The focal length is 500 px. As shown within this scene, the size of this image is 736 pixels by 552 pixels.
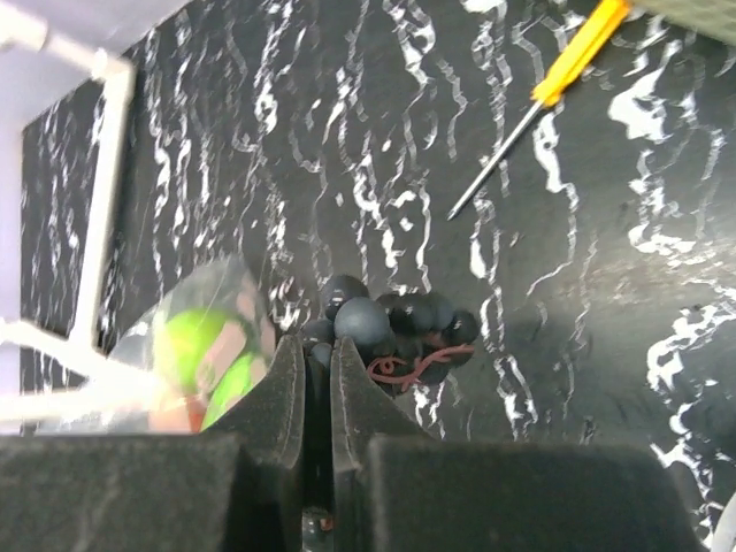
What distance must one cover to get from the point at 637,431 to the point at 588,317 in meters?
0.070

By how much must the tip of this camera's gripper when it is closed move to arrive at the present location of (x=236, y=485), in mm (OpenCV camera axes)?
(4, -4, -111)

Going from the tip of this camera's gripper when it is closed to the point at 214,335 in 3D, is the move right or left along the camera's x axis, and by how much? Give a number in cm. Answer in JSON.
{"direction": "left", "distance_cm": 11.7}

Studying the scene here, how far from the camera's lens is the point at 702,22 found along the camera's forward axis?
0.935 feet

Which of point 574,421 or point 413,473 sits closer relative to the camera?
point 413,473

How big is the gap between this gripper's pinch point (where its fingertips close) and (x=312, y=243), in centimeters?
29.6

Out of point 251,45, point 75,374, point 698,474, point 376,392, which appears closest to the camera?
point 376,392

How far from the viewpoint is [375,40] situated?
418 mm

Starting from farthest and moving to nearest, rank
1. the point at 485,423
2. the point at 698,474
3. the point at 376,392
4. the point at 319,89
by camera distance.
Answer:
the point at 319,89
the point at 485,423
the point at 698,474
the point at 376,392

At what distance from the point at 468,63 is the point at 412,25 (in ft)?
0.212

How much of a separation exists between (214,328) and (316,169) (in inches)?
6.51

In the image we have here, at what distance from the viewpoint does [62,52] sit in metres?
0.540

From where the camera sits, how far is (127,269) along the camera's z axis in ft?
1.958

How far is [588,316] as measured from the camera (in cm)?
31.6

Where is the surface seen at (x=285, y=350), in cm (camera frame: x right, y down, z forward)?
(-2.1, 1.9, 12.5)

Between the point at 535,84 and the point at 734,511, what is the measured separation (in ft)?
0.892

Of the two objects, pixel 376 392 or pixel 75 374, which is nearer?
pixel 376 392

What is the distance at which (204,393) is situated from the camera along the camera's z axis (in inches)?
15.24

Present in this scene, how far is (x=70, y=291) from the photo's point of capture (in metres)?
0.668

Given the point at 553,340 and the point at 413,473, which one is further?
the point at 553,340

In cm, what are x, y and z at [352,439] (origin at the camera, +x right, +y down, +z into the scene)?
(-0.2, 2.4, 7.4)

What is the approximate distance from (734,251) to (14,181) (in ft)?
3.154

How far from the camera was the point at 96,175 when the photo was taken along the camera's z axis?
2.148 feet

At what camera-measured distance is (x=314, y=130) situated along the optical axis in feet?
1.468

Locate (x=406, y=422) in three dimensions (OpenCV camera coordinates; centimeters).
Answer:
(0.6, 2.5, 8.6)

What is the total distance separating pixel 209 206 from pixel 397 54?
24.5cm

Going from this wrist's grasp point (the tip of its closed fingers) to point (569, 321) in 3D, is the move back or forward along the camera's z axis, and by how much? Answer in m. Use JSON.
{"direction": "forward", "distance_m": 0.173}
